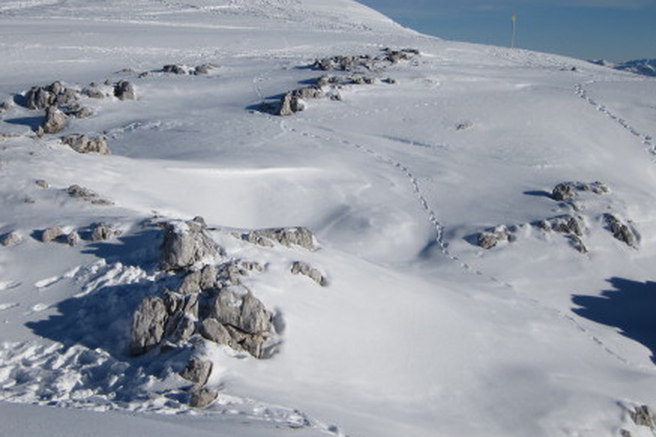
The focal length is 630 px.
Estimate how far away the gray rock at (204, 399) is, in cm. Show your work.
Edges: (188, 397), (217, 397)
Real size ≈ 28.5 cm
Size in pixels = 217 − 188 = 29 px
Distance = focal length × real size / size in pixels = 630 × 28.5 / 29 = 619.1 cm
